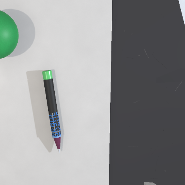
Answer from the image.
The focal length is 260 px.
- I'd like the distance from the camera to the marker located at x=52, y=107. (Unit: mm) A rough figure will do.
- 389 mm
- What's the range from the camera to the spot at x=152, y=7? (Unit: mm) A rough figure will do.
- 405 mm
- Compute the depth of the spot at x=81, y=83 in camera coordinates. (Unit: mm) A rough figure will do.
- 405 mm
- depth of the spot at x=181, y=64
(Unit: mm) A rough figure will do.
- 424 mm
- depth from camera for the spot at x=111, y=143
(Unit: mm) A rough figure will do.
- 428 mm
